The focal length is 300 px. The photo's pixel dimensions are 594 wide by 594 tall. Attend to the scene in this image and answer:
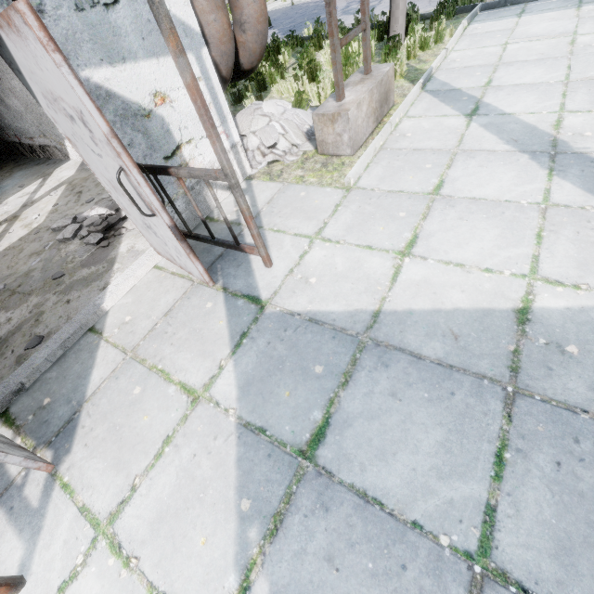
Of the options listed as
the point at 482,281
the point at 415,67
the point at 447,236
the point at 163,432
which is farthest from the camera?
the point at 415,67

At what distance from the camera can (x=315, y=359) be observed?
2385 millimetres

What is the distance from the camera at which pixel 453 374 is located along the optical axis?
206 cm

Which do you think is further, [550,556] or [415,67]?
[415,67]

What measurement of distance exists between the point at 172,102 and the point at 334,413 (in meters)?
3.73

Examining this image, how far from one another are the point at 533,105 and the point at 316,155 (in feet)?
9.86

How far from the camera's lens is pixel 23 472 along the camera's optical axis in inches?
92.7

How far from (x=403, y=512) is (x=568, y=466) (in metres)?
0.93

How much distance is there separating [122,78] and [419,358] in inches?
149

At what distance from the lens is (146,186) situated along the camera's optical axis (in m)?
2.25

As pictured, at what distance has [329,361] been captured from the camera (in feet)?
7.70

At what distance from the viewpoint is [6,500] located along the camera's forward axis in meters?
2.24

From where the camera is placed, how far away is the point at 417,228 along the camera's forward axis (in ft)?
10.0

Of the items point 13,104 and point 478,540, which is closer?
point 478,540

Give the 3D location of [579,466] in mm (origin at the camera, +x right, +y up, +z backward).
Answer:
(1527, -915, -1604)

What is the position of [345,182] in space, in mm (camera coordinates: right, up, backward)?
(622, 1463, -3791)

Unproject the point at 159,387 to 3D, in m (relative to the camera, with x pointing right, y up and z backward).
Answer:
(-1.19, -0.78, -2.57)

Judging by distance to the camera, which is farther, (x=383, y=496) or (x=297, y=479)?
(x=297, y=479)

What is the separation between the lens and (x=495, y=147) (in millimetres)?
3643

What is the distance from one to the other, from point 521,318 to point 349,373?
1.33 m

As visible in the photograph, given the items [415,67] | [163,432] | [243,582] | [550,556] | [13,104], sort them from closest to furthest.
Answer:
[550,556], [243,582], [163,432], [415,67], [13,104]

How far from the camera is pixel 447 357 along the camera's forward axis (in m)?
2.14

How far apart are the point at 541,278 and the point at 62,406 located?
423 cm
